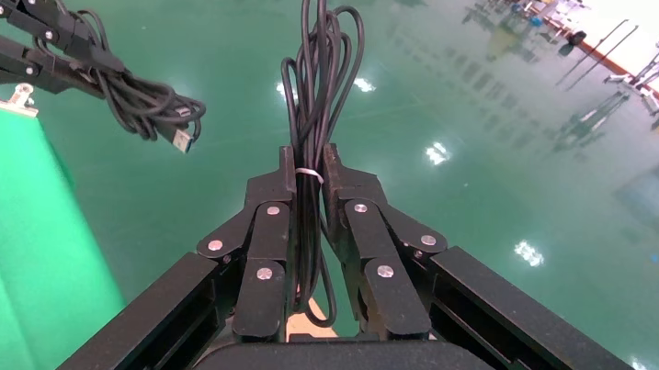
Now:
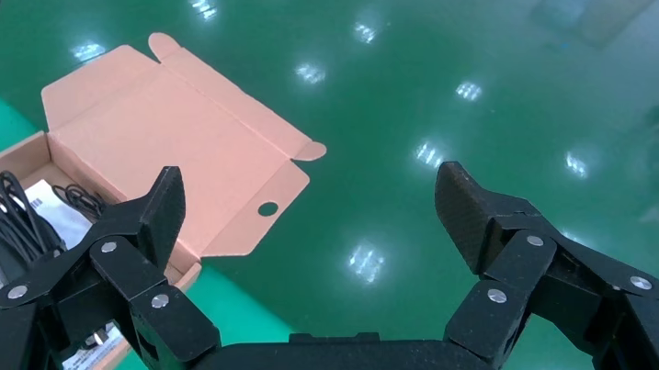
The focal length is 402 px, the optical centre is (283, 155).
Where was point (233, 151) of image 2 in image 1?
out of view
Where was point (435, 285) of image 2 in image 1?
out of view
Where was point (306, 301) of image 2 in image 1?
out of view
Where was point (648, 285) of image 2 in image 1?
on the gripper
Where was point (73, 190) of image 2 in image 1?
out of view
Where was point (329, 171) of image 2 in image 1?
out of view
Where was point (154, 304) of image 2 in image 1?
on the gripper
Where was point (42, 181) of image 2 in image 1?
out of view
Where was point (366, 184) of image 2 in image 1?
out of view
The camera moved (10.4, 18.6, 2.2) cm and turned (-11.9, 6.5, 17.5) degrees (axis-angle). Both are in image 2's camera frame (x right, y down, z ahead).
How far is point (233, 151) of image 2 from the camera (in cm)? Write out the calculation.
Match in image 1: out of view, so can't triangulate
Estimated depth ≈ 49.2 cm
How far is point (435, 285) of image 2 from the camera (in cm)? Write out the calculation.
Match in image 1: out of view, so can't triangulate
Estimated depth ≈ 44.7 cm
